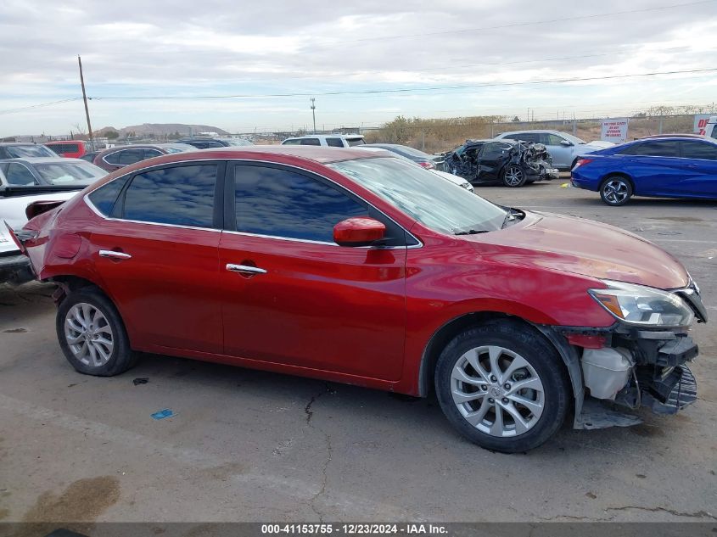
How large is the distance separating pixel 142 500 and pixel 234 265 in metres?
1.55

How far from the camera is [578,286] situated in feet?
11.1

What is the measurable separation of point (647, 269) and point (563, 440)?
3.69 feet

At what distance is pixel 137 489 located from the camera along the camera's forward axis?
3424 millimetres

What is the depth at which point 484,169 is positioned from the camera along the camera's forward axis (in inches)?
752

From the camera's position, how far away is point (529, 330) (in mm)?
3527

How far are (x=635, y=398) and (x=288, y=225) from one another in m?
2.31

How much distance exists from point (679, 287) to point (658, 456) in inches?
38.0

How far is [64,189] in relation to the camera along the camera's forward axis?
8.57 metres

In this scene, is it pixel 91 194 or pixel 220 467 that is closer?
pixel 220 467

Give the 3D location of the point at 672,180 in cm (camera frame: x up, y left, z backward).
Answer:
(182, -648, -1314)

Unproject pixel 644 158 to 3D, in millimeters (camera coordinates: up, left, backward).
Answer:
(2324, -6024, -13414)

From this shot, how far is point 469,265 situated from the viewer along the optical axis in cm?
363

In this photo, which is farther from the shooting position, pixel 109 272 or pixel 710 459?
pixel 109 272

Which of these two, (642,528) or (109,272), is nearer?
(642,528)

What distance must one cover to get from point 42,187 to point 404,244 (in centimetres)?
635

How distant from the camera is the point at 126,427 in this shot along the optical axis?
4.16 meters

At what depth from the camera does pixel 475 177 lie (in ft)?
63.5

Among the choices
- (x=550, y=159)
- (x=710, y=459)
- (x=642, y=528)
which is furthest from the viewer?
(x=550, y=159)

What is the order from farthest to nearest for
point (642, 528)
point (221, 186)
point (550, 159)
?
1. point (550, 159)
2. point (221, 186)
3. point (642, 528)

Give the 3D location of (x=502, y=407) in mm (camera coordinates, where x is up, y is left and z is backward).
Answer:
(-790, -819, -3615)

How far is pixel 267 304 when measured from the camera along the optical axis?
13.6ft

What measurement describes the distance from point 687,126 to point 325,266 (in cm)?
3981
